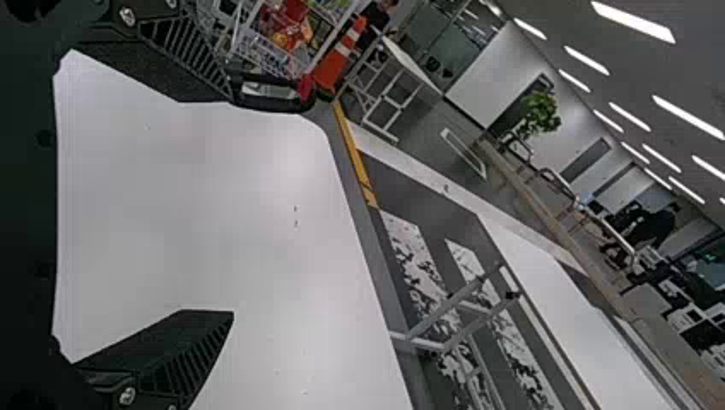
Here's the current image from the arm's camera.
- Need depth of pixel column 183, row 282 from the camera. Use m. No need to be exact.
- 0.4 metres.
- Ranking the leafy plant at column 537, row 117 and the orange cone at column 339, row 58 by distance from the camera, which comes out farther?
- The leafy plant.
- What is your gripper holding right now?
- Nothing
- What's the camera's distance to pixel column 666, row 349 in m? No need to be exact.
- 5.2 metres.
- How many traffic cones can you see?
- One
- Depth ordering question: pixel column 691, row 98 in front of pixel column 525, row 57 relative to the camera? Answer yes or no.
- Yes.
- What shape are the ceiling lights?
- Long, thin rectangles
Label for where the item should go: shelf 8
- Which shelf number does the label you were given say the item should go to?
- Shelf 8
